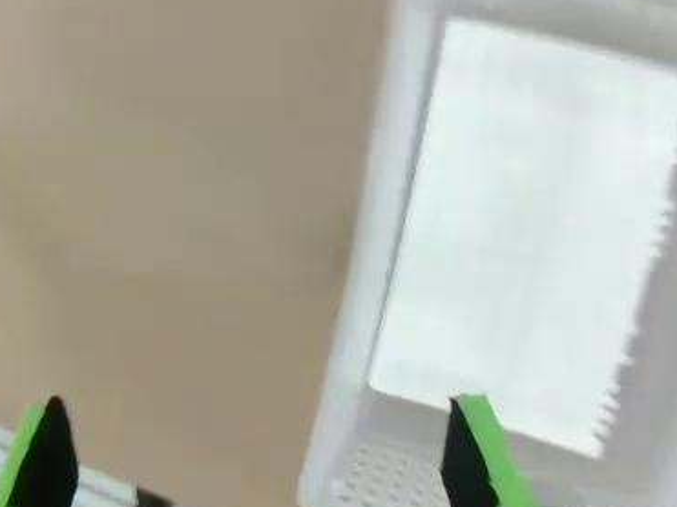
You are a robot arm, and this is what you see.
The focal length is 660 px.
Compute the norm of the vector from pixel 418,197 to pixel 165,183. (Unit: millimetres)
154 millimetres.
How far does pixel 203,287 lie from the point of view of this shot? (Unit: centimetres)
39.7 centimetres.
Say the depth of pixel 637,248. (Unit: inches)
13.0 inches.
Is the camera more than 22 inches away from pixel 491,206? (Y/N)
N.
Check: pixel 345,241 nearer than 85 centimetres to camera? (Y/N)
Y.
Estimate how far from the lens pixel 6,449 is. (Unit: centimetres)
65.2 centimetres.
